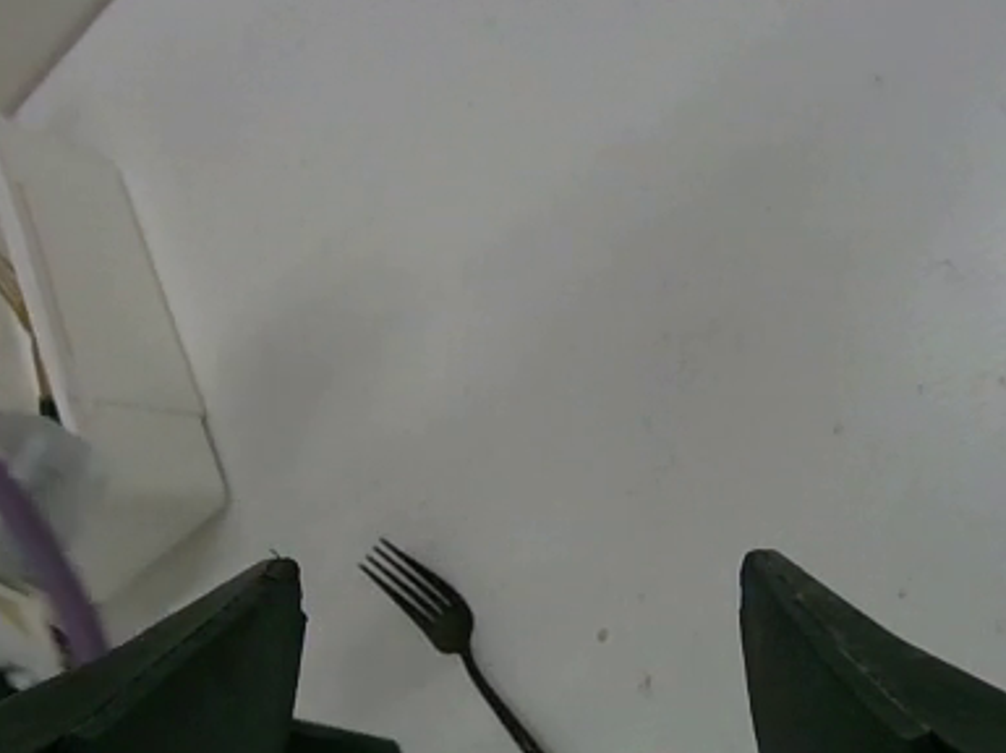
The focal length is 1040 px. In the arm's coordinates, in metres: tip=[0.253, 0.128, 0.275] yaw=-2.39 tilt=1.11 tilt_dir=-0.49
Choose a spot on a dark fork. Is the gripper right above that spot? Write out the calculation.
Dark fork: pixel (432, 605)
Where the gripper would land: (952, 577)
Gap right in the image ≈ -0.229 m
Gap up in the image ≈ -0.008 m
Image right, in the arm's axes = (cos(yaw), sin(yaw)) = (cos(-2.39), sin(-2.39)) = (-0.731, -0.683)
Image up, in the arm's axes = (-sin(yaw), cos(yaw)) = (0.683, -0.731)
Move = gap right · image right + gap up · image up = -0.229 · (-0.731, -0.683) + (-0.008) · (0.683, -0.731) = (0.162, 0.162) m
Goal = tip + move = (0.253, 0.128) + (0.162, 0.162) = (0.415, 0.290) m
Distance to move = √(0.162² + 0.162²) = 0.229 m
Lined up (within 0.02 m)? 0.229 ≥ 0.02, so no
